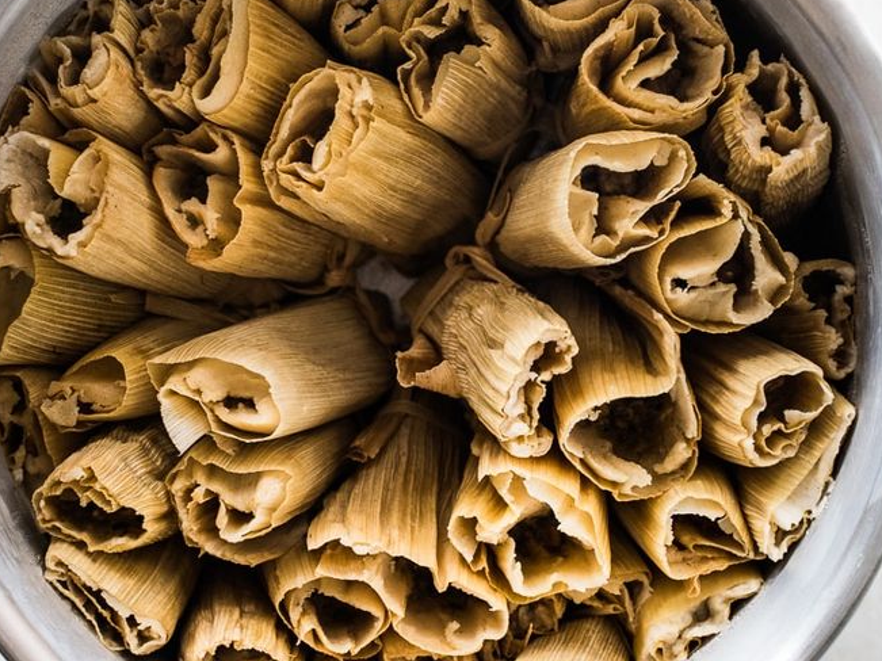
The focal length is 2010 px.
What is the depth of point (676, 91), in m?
0.657
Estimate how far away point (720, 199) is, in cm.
63.5
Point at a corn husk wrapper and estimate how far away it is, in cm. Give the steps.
Location: (270, 373)
Endpoints: (160, 400), (381, 346)
Span in the image = sqrt((381 - 160)^2 + (400 - 346)^2) = 228 px
True span: about 7.5 cm
Distance = focal length * true span / span in the image = 2010 * 7.5 / 228 = 66.1 cm
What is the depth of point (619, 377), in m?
0.641
